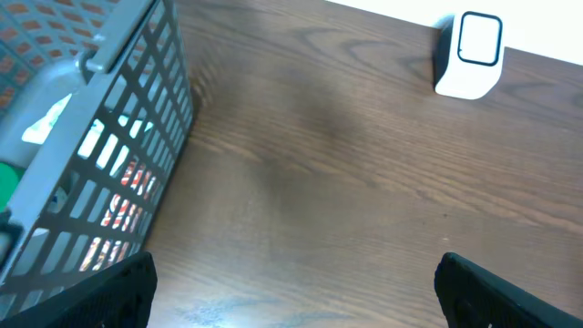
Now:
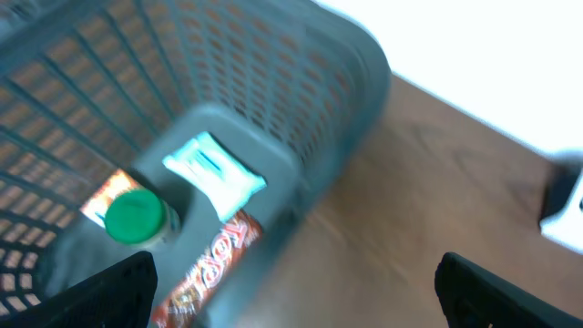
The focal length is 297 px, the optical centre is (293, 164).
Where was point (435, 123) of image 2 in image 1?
[318, 22]
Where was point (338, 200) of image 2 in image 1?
[240, 123]
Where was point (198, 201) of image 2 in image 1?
hidden
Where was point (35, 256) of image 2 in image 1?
out of view
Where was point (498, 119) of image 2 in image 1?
[374, 1]
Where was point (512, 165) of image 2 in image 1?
[399, 42]
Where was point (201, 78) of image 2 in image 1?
[30, 28]
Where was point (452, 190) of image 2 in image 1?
[350, 80]
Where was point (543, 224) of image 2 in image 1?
[436, 85]
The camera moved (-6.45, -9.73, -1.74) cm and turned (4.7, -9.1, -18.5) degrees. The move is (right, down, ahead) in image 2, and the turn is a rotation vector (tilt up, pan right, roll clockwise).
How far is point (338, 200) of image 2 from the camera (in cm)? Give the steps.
Match in image 1: (240, 123)
Lens distortion: small
Corrected for the turn = (240, 123) rotated by (-4.7, 9.1, 18.5) degrees = (299, 141)
Disparity in y = 141 − 200 = -59 px
Pixels from centre = 141 − 164 = -23 px
Depth = (focal length × move down − pixels from centre × move ahead) / disparity = (297 × (-9.73) − (-23) × (-1.74)) / (-59) = (-2889.81 − 40.02) / (-59) = -2929.83 / (-59) = 49.7 cm
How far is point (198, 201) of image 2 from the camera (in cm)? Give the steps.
Match in image 1: hidden, so can't triangulate
Depth ≈ 43.9 cm
